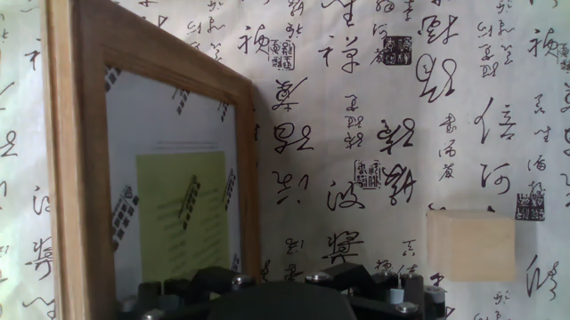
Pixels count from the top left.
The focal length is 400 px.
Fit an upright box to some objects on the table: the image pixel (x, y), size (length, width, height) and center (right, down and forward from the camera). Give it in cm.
light wooden block: [463, 245], [6.4, 6.2, 5.6], [17.6, 7.9, 39.2] cm

